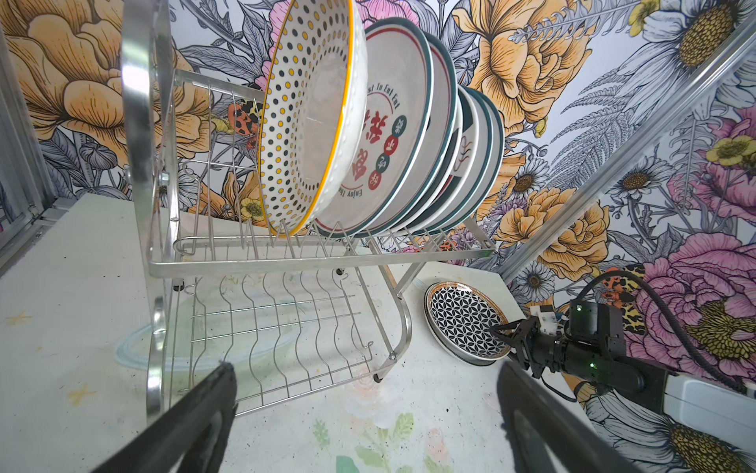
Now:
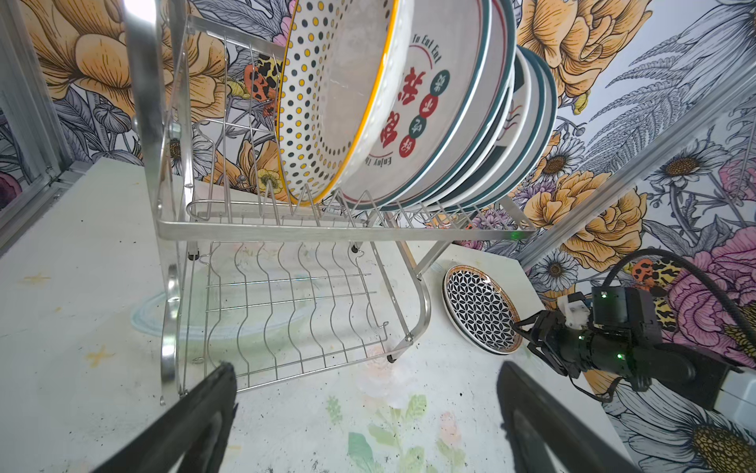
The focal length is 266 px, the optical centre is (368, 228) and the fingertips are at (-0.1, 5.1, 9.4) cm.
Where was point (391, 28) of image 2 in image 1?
[348, 78]
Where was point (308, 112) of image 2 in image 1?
[287, 149]
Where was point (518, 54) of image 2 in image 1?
[467, 96]
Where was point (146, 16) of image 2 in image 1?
[141, 88]
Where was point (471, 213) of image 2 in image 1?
[438, 235]
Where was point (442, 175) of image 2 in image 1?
[405, 204]
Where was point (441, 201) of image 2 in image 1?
[409, 227]
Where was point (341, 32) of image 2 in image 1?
[317, 75]
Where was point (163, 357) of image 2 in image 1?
[149, 389]
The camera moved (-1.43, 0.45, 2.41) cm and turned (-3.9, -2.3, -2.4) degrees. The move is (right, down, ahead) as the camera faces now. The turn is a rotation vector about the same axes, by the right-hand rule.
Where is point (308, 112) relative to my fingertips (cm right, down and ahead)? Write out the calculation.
In image 1: (287, 149)
Lens distortion: small, but non-square pixels can throw off triangulation
Depth ≈ 27.4 cm
Right of the camera ≈ -6.1 cm
Down from the camera ≈ -11.1 cm
From the fingertips = (right, down, depth) − fingertips = (-6.1, -11.1, 27.4) − (-0.1, 5.1, 9.4) = (-6.0, -16.2, 18.0) cm
Would closing now pinch that exact spot? no
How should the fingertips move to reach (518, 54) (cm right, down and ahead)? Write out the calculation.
In image 1: (467, 96)
Lens distortion: small
Without the rotation = (467, 96) rotated by (3.9, 2.3, 2.4) degrees = (489, 75)
Disparity in x = 489 − 518 = -29 px
Pixels from centre = 489 − 368 = 121 px
Depth = (focal length × move right − pixels from centre × move ahead) / disparity = (266 × (-1.43) − 121 × 2.41) / (-29) = (-380.38 − 291.61) / (-29) = -671.99 / (-29) = 23.2 cm
Right of the camera ≈ 13.1 cm
Down from the camera ≈ -14.2 cm
From the fingertips = (right, down, depth) − fingertips = (13.1, -14.2, 23.2) − (-0.1, 5.1, 9.4) = (13.2, -19.3, 13.8) cm
Would closing now pinch that exact spot? no
